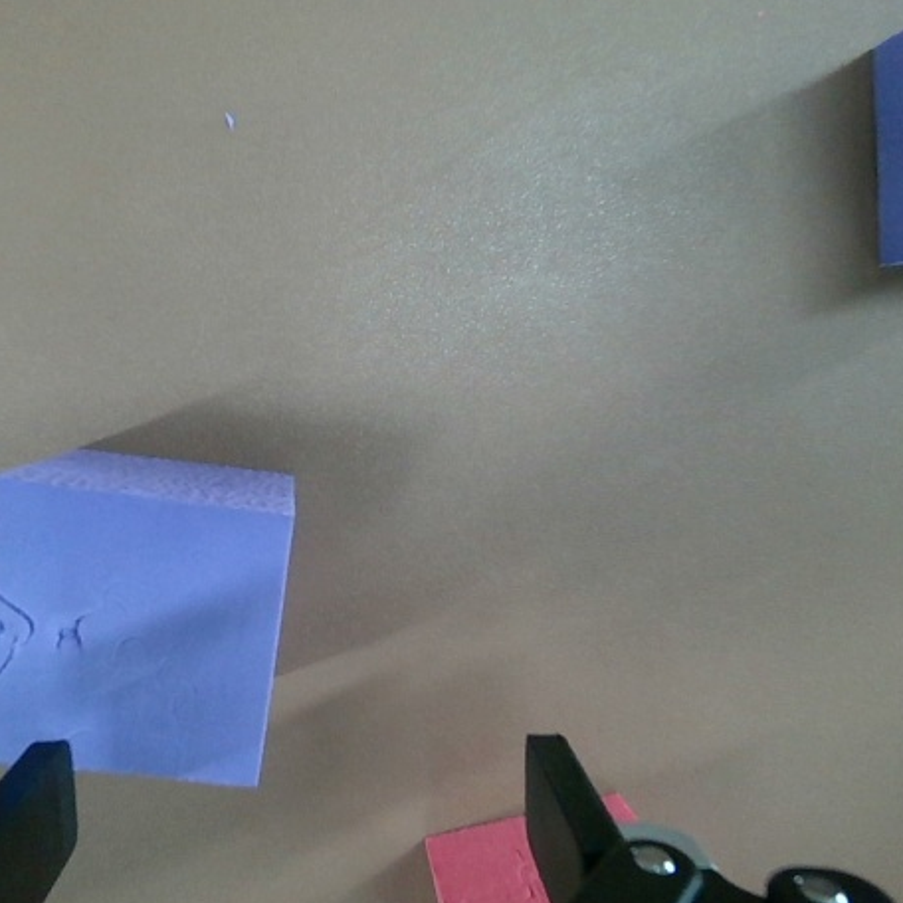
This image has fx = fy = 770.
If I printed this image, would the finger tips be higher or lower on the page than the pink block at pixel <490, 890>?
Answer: Higher.
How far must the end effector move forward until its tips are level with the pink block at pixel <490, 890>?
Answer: 2.9 centimetres.
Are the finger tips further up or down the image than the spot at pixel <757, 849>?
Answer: Up.
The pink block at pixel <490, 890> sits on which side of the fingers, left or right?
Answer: Right.
